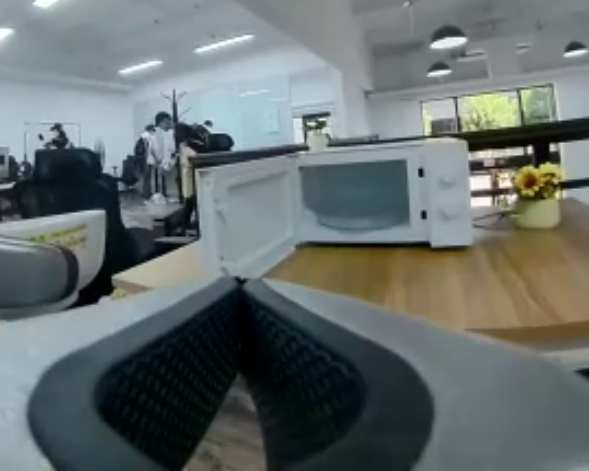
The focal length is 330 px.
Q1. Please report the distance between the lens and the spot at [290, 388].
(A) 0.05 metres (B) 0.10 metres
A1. (B)

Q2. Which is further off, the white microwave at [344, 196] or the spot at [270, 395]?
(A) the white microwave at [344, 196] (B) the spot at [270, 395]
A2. (A)

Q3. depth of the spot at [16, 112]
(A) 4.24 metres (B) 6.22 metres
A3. (A)

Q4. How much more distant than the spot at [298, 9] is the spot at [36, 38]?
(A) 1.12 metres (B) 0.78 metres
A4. (A)

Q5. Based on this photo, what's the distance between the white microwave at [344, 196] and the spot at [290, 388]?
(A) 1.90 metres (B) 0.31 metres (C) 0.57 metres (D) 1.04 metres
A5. (D)

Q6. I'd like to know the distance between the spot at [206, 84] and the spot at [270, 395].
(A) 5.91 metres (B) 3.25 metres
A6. (A)

